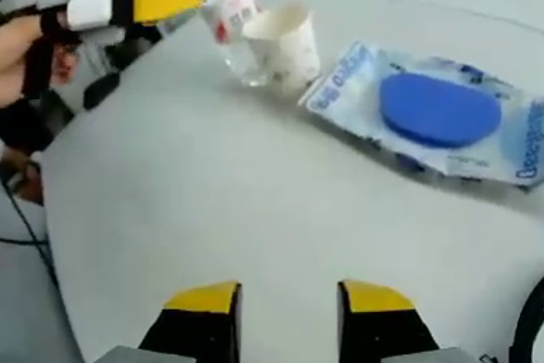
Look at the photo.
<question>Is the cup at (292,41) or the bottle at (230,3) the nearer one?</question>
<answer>cup</answer>
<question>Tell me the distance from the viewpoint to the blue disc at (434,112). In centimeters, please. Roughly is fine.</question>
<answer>21</answer>
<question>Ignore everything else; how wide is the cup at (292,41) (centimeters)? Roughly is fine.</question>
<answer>5</answer>
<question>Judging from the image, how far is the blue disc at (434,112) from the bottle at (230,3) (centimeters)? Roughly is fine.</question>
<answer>25</answer>
